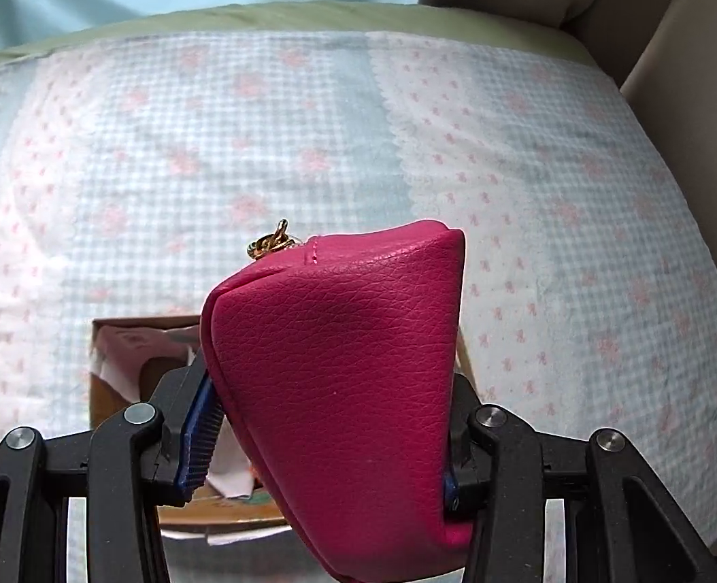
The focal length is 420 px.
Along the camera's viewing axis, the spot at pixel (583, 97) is 62.7 cm out.
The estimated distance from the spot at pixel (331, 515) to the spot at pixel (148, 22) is 79.3 cm.
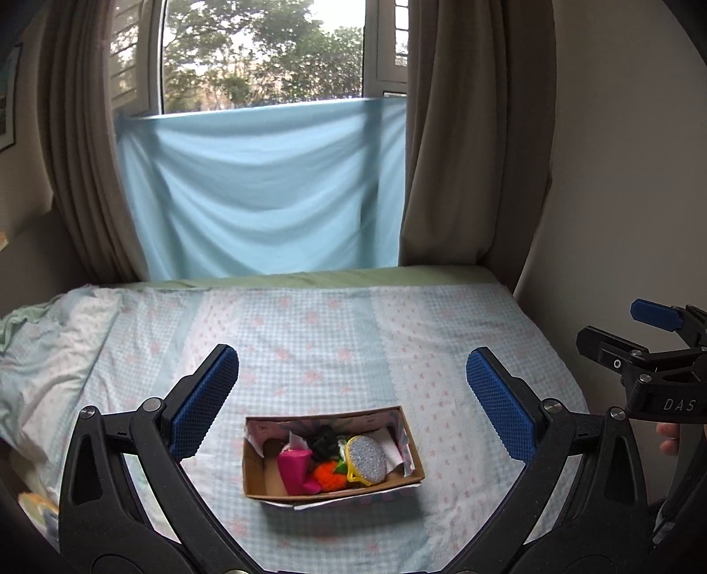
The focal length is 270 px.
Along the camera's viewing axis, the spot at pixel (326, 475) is 40.5 cm out.
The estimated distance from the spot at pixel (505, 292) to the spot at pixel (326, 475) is 84.6 cm.
